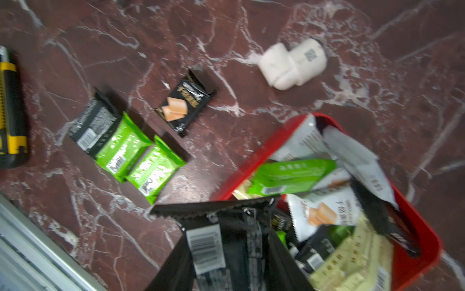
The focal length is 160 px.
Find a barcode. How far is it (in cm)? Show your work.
Location: (204, 238)
Endpoints: (190, 253), (222, 246)
Apparent span = sqrt((222 - 190)^2 + (253 - 246)^2) = 33 px
True span ≈ 1.5 cm
Depth = focal length * true span / apparent span = 160 * 1.5 / 33 = 7.3 cm
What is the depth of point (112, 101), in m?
0.23
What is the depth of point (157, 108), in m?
0.21
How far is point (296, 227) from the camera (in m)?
0.20
